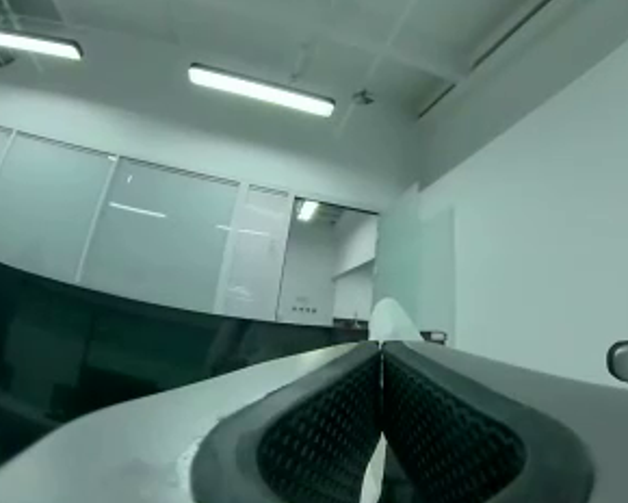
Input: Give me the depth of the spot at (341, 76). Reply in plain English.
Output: The depth is 3.03 meters.
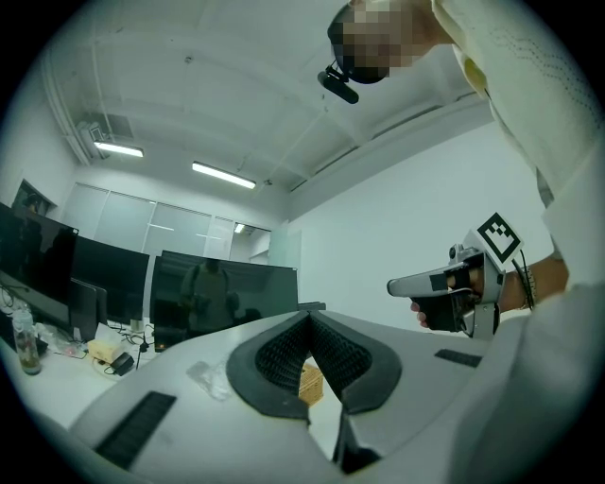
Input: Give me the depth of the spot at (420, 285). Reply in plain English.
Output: The depth is 0.14 meters.
